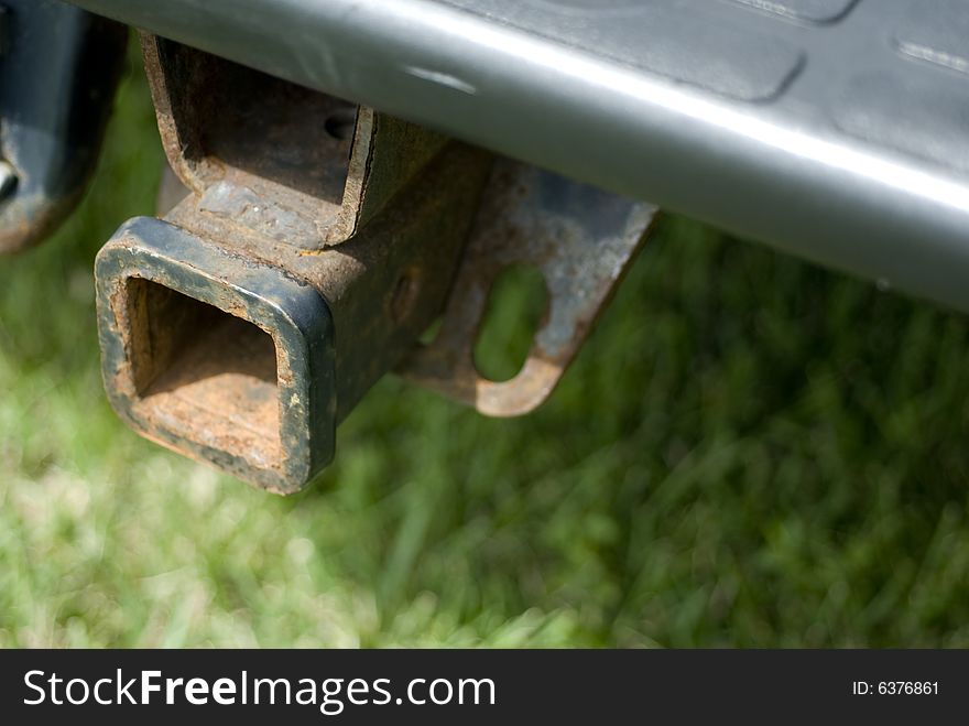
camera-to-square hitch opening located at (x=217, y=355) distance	671mm.
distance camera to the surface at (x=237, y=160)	640mm.
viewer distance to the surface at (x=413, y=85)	513mm.
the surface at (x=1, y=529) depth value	842mm.
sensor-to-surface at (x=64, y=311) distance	977mm.
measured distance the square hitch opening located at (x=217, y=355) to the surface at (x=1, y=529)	220mm.
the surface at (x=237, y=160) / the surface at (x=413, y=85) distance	142mm.
